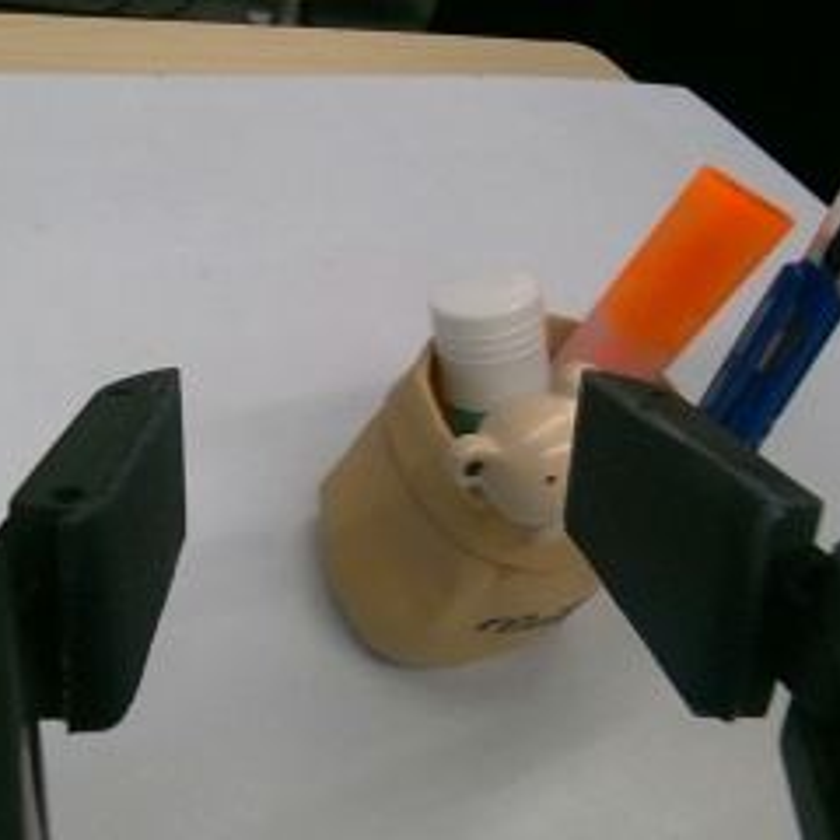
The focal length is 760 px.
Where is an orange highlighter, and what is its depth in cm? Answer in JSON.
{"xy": [722, 225], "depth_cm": 16.9}
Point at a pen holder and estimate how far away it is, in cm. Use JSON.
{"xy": [456, 589], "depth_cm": 18.1}
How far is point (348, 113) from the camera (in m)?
0.398
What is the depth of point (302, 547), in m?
0.231
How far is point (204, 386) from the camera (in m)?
0.260
